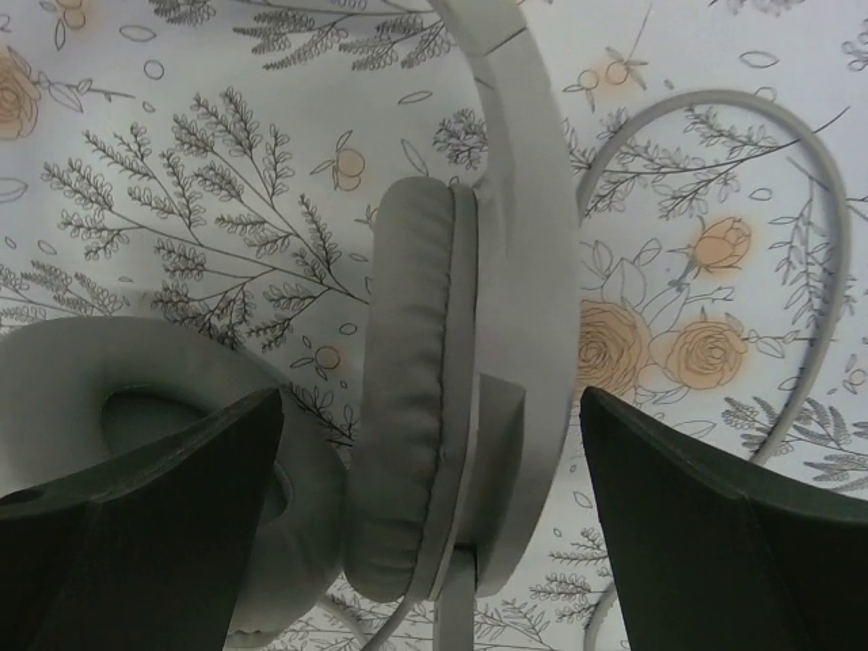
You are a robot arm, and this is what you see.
1. how far the headphones located at <431, 514> from gripper fingers
Measure in cm. Format: JSON
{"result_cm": 3.4}
2. Where is the earcup located at <411, 448> left-right relative to the gripper fingers, and how far? Measure in cm. Format: JSON Use signs: + is right.
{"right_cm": -0.4}
